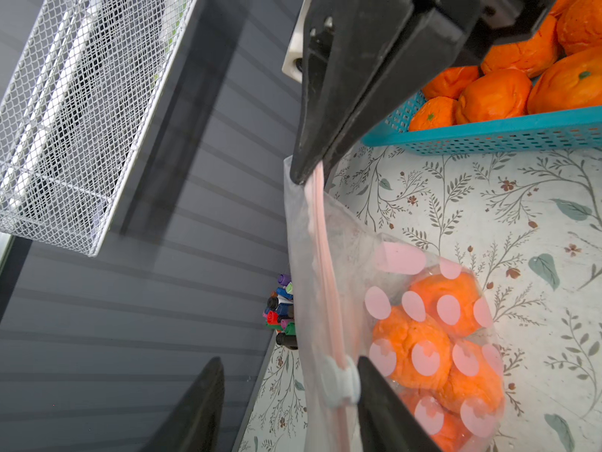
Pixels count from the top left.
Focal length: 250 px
Please tell me the depth of the point at (390, 34) as seen from the camera. I need it in cm. Just the number. 8.7
Depth to the zip at (320, 234), please. I need it in cm. Just the number. (Use "unknown" if it's out of view.) 10.9
From the camera, how far is the point at (5, 91) in cm? Just the number. 28.2
